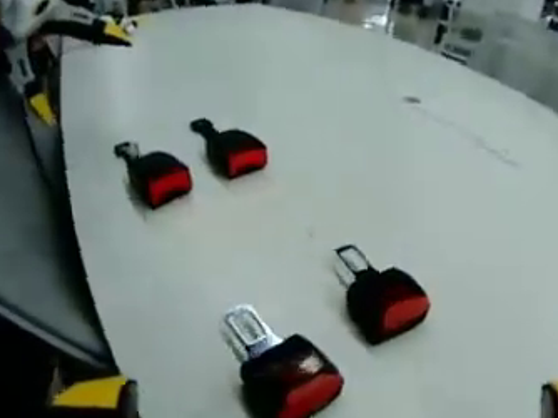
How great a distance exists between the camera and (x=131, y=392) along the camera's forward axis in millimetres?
100

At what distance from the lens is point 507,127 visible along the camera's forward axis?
0.60 m

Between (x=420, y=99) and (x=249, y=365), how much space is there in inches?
24.93

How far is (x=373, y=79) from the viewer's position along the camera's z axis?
72.2 centimetres

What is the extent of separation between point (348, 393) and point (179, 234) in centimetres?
19.2

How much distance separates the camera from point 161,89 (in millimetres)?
600

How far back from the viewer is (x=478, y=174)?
42.5cm

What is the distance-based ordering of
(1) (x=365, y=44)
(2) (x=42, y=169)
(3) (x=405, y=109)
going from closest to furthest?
(2) (x=42, y=169) < (3) (x=405, y=109) < (1) (x=365, y=44)

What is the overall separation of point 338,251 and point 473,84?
839 mm

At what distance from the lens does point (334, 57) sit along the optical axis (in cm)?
86.2

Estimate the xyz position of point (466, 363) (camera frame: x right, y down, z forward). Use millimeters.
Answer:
(133, 111, 209)

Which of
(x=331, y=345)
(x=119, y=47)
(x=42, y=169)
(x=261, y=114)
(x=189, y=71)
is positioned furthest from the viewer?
(x=119, y=47)

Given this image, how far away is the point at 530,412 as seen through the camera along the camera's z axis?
172 millimetres

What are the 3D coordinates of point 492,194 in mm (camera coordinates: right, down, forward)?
(267, -22, 388)

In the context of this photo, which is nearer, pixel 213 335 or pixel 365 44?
pixel 213 335

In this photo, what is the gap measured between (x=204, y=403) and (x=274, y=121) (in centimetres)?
39.8

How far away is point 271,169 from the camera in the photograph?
39.3 cm

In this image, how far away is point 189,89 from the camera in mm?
599

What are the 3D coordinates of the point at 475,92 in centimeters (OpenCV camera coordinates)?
(49.4, -31.0, 77.4)

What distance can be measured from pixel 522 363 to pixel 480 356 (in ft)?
0.13

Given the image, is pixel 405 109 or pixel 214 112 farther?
pixel 405 109

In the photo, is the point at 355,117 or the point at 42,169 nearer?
the point at 42,169

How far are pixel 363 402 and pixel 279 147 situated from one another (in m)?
0.32
